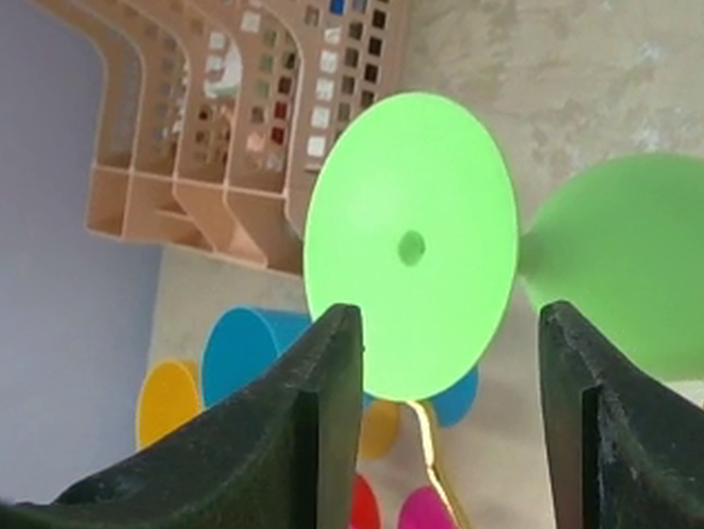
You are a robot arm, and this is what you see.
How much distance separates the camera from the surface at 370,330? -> It's 8.6in away.
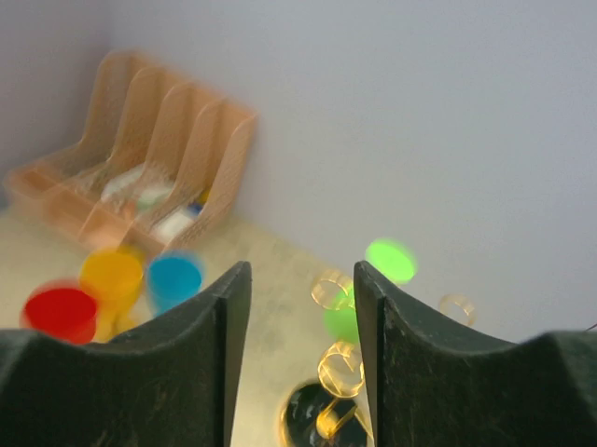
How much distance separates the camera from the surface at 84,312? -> It's 20.1in away.
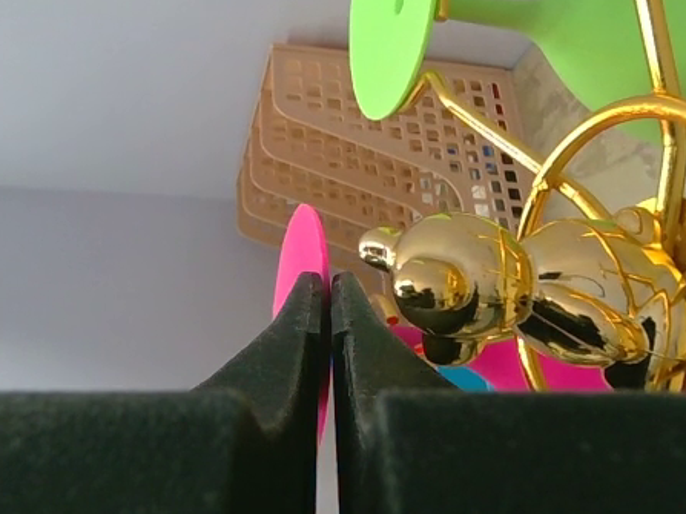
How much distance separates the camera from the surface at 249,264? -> It's 36.0in away.
